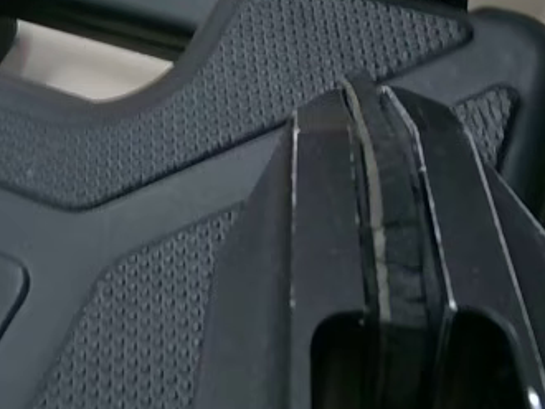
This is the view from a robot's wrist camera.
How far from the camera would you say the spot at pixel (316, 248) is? Around 61 millimetres
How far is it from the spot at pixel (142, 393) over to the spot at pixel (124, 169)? Around 41 millimetres
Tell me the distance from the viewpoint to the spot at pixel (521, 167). Around 102 millimetres
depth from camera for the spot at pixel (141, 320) Around 104 millimetres
